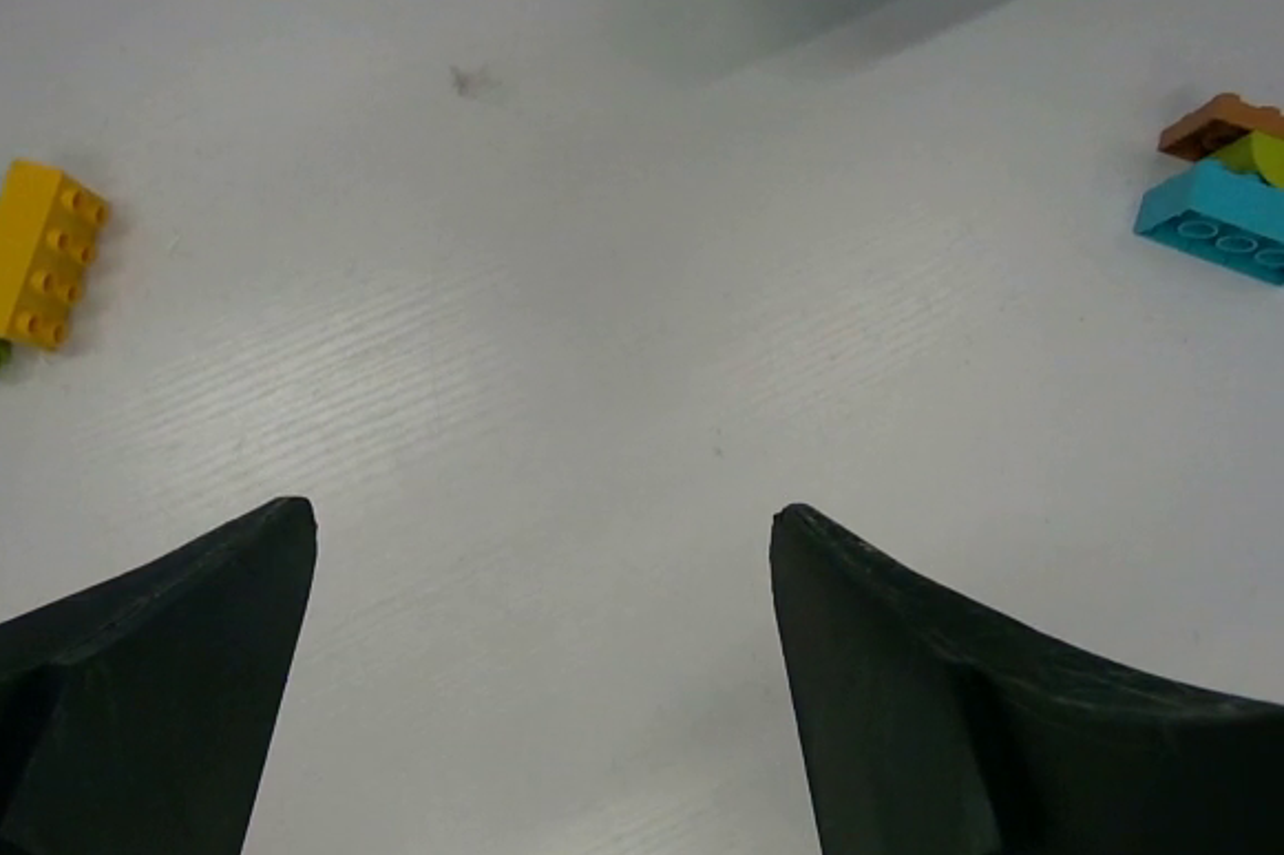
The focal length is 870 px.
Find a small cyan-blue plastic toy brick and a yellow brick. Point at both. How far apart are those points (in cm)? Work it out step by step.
Small cyan-blue plastic toy brick: pixel (1218, 215), depth ≈ 31.8 cm
Yellow brick: pixel (25, 288), depth ≈ 30.5 cm
Offset across the image ≈ 43.7 cm
Depth offset = 31.8 - 30.5 = 1.3 cm
Distance = √(offset across the image² + depth offset²) = √(43.7² + 1.3²) = 43.7 cm
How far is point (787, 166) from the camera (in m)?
0.347
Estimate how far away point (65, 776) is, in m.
0.079
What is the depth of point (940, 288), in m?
0.343
